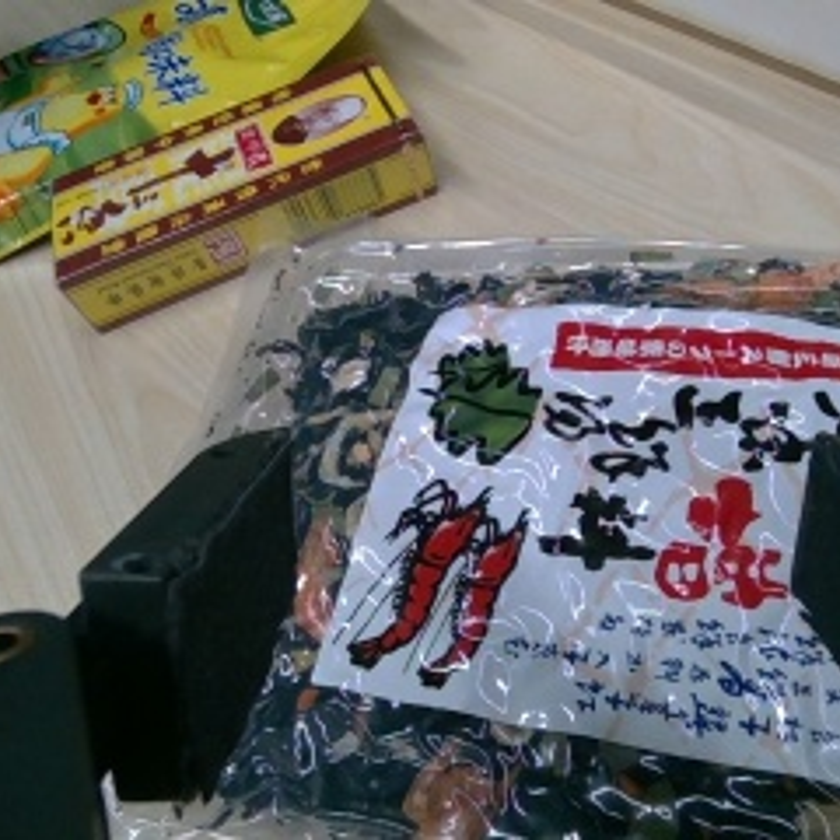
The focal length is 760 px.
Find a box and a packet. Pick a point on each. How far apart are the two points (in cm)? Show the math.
Box: pixel (306, 162), depth ≈ 23.5 cm
Packet: pixel (134, 75), depth ≈ 29.3 cm
Offset in the image plane ≈ 9.6 cm
Depth offset = 29.3 - 23.5 = 5.8 cm
Total distance = √(offset in the image plane² + depth offset²) = √(9.6² + 5.8²) = 11.2 cm
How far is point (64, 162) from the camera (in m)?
0.272
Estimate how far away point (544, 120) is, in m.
0.262
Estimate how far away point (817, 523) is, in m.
0.094
